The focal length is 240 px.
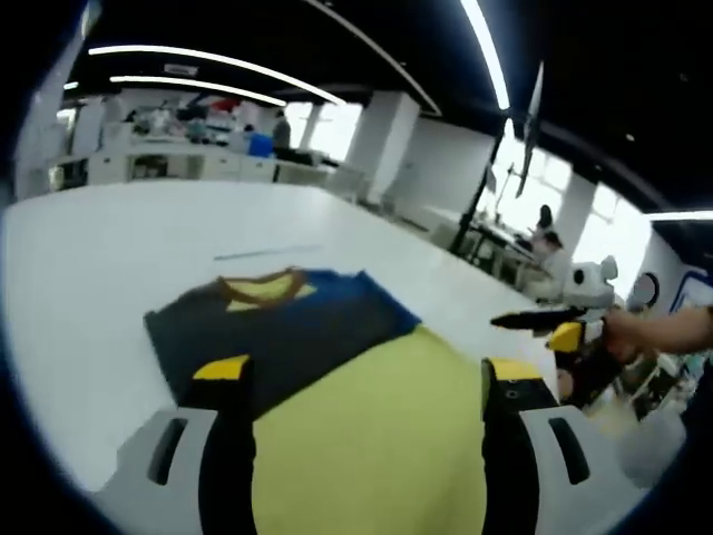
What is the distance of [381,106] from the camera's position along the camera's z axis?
3.853 m

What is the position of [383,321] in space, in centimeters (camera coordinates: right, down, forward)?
(2.5, 8.4, 32.6)

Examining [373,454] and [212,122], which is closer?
[373,454]

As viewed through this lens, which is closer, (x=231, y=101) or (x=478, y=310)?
(x=478, y=310)

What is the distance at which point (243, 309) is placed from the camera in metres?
0.253

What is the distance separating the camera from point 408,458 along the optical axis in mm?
148

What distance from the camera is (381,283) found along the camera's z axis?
445 mm

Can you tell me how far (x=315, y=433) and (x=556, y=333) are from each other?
0.777 ft

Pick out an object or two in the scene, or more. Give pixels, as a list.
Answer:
- white table (89, 256)

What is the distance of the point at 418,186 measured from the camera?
4.703m

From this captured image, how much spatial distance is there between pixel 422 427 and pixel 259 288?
26.2 cm

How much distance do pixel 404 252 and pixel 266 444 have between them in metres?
0.596

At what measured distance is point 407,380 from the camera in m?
0.240

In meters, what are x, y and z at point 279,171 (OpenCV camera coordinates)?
(-0.952, -0.987, 2.332)

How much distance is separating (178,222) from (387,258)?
1.627ft

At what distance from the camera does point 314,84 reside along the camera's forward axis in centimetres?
434.2

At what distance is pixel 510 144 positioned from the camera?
11.664 feet

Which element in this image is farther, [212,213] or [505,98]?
[505,98]
